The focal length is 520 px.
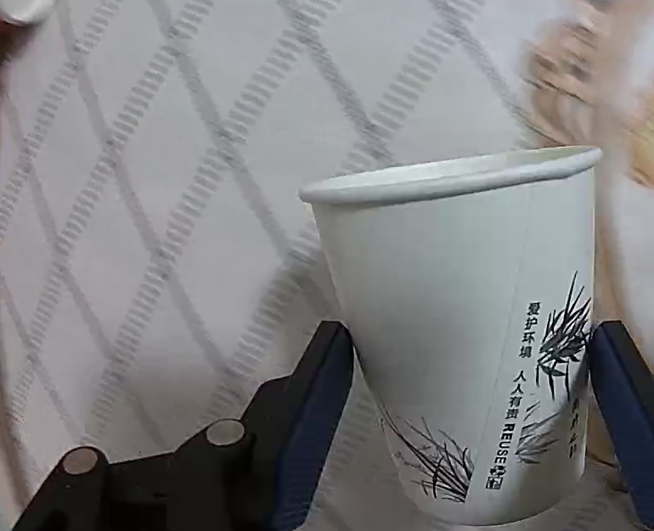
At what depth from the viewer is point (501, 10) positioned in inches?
7.91

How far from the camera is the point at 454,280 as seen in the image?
0.301 ft

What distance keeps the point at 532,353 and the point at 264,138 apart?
0.168 m

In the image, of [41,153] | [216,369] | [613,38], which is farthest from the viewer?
[41,153]

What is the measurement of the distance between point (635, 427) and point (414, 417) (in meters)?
0.047

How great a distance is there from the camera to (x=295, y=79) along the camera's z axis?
0.740 ft

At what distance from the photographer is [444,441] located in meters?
0.107

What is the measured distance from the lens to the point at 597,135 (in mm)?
195

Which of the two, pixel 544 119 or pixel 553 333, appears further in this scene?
pixel 544 119

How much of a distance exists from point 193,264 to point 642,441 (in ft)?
0.682

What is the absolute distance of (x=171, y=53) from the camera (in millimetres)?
241

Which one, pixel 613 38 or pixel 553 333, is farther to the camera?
pixel 613 38

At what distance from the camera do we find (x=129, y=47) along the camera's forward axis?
247mm

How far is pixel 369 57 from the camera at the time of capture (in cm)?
21.7

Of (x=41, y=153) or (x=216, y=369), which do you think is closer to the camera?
(x=216, y=369)

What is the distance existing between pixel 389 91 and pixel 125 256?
153 millimetres

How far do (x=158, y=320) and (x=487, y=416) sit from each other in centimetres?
18.8

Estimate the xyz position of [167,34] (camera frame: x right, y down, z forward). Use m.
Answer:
(-0.088, -0.112, 0.241)

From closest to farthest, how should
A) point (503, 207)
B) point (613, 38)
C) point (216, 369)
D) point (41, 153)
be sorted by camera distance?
point (503, 207)
point (613, 38)
point (216, 369)
point (41, 153)

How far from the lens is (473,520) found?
114 millimetres

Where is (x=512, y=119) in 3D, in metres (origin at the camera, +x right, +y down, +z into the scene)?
(0.077, -0.062, 0.203)

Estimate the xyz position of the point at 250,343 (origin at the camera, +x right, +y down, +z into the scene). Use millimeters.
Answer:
(-36, 36, 238)

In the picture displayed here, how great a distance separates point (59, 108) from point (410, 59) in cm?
19.8
